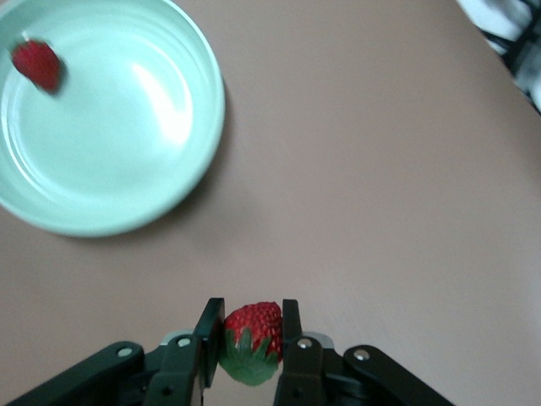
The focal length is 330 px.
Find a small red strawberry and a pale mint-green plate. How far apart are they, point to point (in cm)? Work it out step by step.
Small red strawberry: pixel (35, 59), depth ~ 24.7 cm
Pale mint-green plate: pixel (100, 156), depth ~ 26.4 cm
Gap across the image ~ 8.2 cm
Depth gap = 26.4 - 24.7 = 1.7 cm
Distance = sqrt(gap across the image**2 + depth gap**2) = sqrt(8.2**2 + 1.7**2) = 8.4 cm
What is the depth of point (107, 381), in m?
0.098
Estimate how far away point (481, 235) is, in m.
0.275
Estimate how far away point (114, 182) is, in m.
0.261
